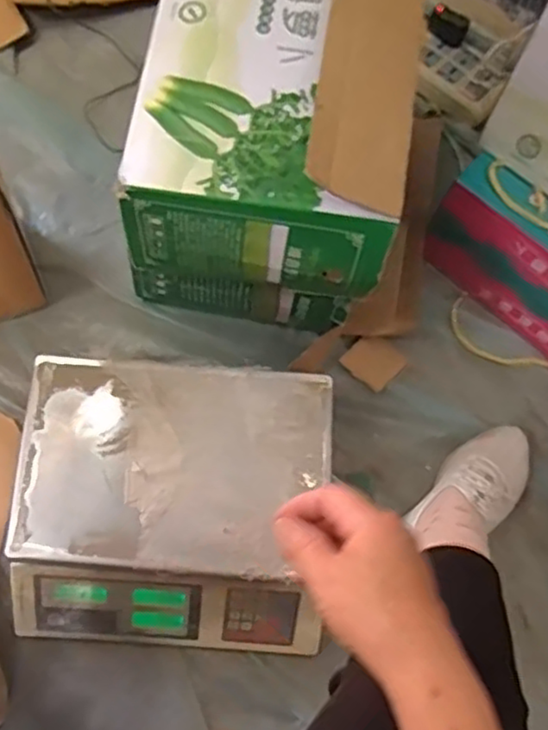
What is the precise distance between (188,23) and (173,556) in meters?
0.537

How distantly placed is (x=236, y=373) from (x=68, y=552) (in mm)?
267

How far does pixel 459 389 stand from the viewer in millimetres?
900

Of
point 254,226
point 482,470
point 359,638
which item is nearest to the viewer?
point 359,638

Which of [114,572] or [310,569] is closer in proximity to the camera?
[310,569]

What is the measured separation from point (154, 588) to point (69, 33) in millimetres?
869

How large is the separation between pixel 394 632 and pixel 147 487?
0.416 metres

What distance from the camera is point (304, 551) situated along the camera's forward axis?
14.84 inches

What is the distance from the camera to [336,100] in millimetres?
671

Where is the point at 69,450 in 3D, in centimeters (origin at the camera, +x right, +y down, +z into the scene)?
(-22.2, 9.5, 70.9)

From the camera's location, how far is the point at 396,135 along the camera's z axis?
2.216ft

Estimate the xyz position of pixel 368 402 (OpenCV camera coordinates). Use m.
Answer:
(0.113, 0.054, 0.873)

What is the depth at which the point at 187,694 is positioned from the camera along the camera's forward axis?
0.702 m

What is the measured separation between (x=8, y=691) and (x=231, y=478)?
340mm

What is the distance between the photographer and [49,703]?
670 mm

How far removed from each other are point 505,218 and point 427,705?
0.671m

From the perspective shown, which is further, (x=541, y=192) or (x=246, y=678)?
(x=541, y=192)

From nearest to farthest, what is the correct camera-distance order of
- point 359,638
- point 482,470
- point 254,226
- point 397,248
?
1. point 359,638
2. point 254,226
3. point 482,470
4. point 397,248

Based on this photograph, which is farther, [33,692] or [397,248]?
[397,248]

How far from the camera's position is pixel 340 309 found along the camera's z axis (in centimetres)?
82.5

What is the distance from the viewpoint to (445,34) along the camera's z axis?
1.092 m

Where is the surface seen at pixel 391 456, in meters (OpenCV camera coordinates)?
(0.138, 0.117, 0.840)

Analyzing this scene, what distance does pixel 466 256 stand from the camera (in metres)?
0.956
